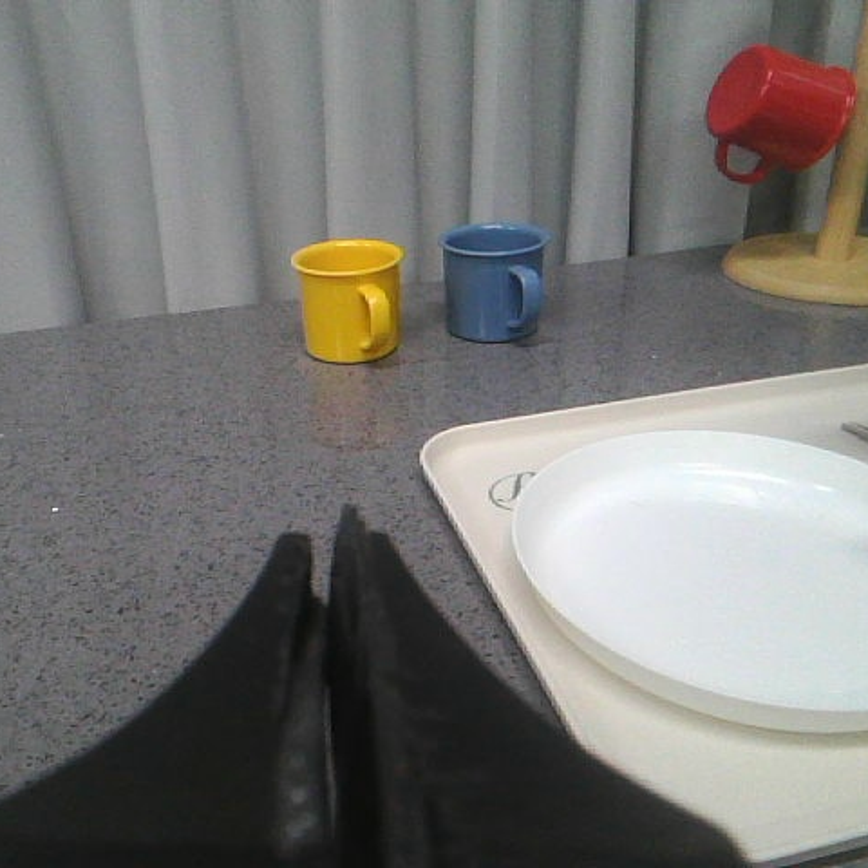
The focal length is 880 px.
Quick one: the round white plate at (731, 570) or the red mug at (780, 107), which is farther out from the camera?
The red mug
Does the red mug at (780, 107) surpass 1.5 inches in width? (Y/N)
Y
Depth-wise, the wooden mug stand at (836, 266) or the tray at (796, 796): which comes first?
The tray
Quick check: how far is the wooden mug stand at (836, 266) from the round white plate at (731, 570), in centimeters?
42.4 centimeters
